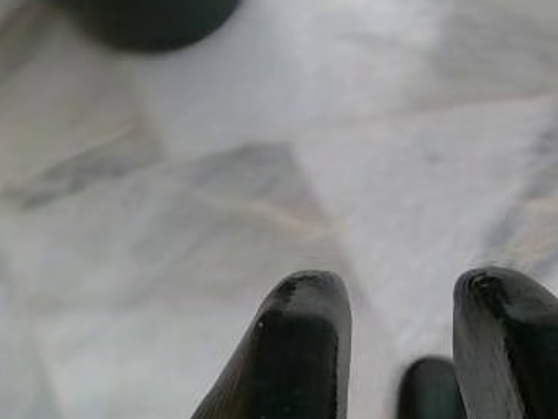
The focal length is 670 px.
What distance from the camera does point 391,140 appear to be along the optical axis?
0.741m

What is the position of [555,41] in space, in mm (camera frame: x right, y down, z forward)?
(327, -197, 767)

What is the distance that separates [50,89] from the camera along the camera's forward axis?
0.862m

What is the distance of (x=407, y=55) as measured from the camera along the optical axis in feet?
2.559

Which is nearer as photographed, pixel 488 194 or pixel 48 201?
pixel 488 194

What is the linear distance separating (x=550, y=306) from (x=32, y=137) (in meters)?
0.841

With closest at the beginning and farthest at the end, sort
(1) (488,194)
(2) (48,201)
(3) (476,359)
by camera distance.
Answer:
(3) (476,359)
(1) (488,194)
(2) (48,201)

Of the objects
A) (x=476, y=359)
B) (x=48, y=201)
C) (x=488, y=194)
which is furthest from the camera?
(x=48, y=201)

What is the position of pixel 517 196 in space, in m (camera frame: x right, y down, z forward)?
(0.257, -0.014, 0.695)

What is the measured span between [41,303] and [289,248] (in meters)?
0.278

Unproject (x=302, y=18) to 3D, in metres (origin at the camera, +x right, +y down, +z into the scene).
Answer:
(0.032, -0.227, 0.818)

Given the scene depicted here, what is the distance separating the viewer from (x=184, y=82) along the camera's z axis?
82.6 cm

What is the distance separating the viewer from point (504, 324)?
0.073 metres

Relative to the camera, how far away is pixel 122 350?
0.718 metres

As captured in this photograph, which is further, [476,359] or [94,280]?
[94,280]

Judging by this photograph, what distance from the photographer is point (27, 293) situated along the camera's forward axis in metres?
0.766

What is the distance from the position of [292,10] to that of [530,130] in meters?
0.318

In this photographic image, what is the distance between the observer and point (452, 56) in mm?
772

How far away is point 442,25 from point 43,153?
19.58 inches

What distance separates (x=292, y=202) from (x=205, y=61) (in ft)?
0.719

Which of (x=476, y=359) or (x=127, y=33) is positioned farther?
(x=127, y=33)

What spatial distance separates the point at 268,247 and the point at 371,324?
0.455ft

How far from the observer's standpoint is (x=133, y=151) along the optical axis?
0.810 m
